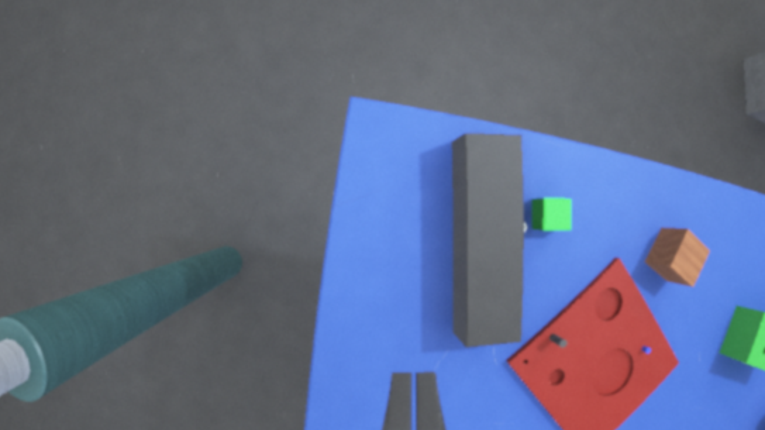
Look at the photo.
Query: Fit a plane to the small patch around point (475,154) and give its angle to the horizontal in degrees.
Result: 0°.
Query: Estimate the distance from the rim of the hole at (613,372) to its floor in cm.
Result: 0.5 centimeters.
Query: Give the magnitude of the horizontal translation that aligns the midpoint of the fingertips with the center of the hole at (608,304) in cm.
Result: 22.3 centimeters.
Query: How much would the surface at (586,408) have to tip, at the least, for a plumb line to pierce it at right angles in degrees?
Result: 0°.
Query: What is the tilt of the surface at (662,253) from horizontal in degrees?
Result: 90°.
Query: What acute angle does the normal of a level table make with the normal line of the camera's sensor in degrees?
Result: 5°.
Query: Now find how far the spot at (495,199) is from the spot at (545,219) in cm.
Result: 5.6 centimeters.
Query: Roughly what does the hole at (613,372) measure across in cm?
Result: 5.2 centimeters.
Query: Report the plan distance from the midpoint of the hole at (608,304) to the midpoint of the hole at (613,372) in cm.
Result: 7.4 centimeters.
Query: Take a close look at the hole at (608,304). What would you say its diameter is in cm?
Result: 3.3 centimeters.
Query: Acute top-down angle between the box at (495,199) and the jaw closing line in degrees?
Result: 90°.
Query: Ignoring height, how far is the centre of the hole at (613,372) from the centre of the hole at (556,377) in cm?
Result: 6.7 centimeters.
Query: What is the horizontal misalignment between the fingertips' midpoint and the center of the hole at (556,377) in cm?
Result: 19.4 centimeters.
